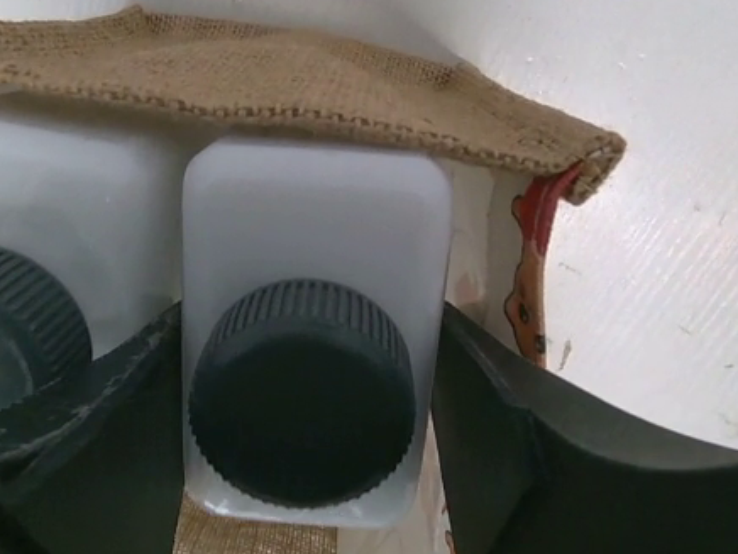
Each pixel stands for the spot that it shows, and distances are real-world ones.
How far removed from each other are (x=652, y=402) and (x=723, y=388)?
0.100 ft

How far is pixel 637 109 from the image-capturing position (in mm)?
257

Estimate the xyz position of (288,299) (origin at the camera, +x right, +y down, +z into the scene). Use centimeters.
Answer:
(-1.2, 0.3, 10.1)

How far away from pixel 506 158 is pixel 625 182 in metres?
0.174

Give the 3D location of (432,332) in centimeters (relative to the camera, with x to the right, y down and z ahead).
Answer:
(1.1, 0.9, 11.5)

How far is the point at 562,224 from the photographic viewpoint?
27.5 centimetres

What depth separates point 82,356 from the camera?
106mm

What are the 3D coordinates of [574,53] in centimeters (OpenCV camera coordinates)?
(7.8, -8.5, 25.0)

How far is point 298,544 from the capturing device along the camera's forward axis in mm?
288

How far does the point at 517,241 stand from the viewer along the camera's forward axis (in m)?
0.126

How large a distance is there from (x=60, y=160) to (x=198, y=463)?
6.0 cm

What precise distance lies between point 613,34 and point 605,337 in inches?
4.96

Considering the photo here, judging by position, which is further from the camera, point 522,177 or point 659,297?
point 659,297

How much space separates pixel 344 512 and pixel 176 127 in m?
0.078

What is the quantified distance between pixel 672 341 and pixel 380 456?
231 millimetres

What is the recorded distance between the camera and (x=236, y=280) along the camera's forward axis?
10.7 centimetres

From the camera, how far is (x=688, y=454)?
6.9cm

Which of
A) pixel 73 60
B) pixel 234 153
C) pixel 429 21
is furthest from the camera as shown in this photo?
pixel 429 21

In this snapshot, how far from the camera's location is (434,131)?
0.372 feet

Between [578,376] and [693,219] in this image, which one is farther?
[578,376]

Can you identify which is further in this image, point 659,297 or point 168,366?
point 659,297

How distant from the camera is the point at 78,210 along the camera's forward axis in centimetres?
10.6

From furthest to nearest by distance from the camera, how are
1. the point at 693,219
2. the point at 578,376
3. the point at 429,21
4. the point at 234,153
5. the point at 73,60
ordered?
1. the point at 578,376
2. the point at 693,219
3. the point at 429,21
4. the point at 73,60
5. the point at 234,153
